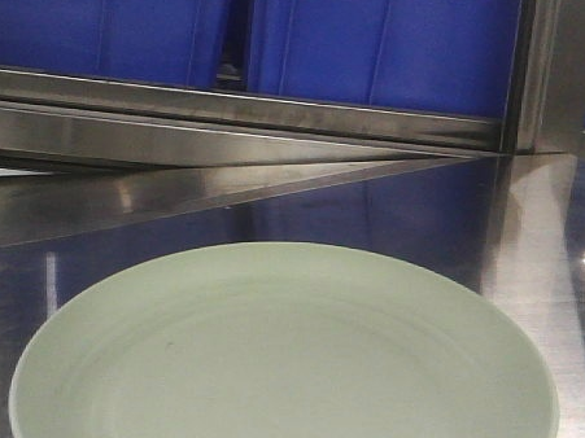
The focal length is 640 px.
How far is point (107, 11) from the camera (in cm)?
68.9
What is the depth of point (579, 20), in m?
0.605
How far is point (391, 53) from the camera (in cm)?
68.3
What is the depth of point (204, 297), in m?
0.369
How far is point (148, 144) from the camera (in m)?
0.616
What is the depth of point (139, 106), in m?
0.645
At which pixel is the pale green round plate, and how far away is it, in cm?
(243, 401), 28.6 cm
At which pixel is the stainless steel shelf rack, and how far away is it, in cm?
(47, 179), 66.8 cm
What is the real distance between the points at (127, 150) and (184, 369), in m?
0.354
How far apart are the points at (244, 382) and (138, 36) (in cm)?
52.2
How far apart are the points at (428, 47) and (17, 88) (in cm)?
42.8
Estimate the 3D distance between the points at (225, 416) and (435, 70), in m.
0.538
